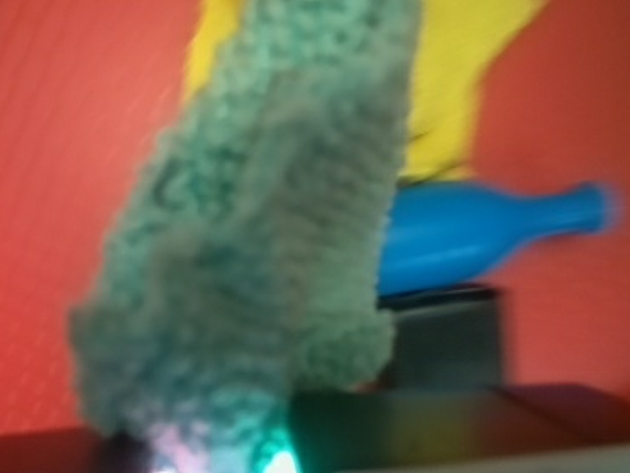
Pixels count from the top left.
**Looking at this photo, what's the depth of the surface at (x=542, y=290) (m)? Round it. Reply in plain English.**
In this image, the depth of the surface at (x=542, y=290) is roughly 0.20 meters.

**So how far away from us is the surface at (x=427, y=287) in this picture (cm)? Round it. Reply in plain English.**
The distance between the lens and the surface at (x=427, y=287) is 17 centimeters.

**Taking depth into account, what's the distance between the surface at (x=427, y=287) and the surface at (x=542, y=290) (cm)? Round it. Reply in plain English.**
distance from the surface at (x=427, y=287) to the surface at (x=542, y=290) is roughly 6 centimeters

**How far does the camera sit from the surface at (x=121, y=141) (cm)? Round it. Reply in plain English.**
The estimated depth of the surface at (x=121, y=141) from the camera is 18 centimeters.

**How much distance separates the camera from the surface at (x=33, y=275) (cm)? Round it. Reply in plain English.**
The surface at (x=33, y=275) is at a depth of 18 centimeters.

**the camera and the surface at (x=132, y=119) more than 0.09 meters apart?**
yes

